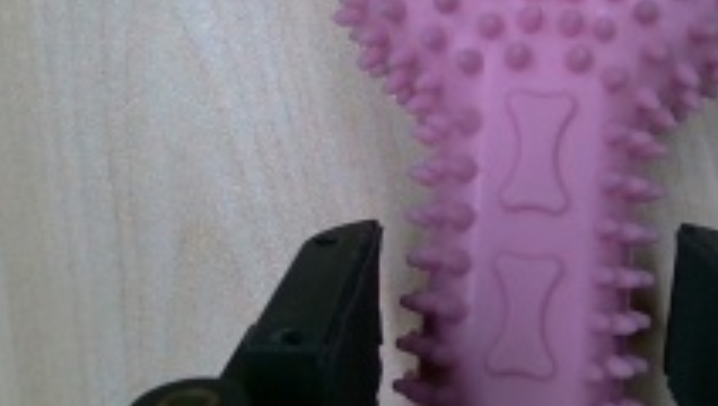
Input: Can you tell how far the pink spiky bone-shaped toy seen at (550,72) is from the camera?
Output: 9.3 centimeters.
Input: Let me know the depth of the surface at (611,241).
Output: 9.1 centimeters.
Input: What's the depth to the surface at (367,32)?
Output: 8.5 centimeters.
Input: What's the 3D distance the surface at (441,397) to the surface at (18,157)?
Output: 9.5 centimeters.
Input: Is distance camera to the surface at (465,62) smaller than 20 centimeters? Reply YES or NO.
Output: YES.
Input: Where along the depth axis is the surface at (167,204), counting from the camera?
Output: 13.2 centimeters.
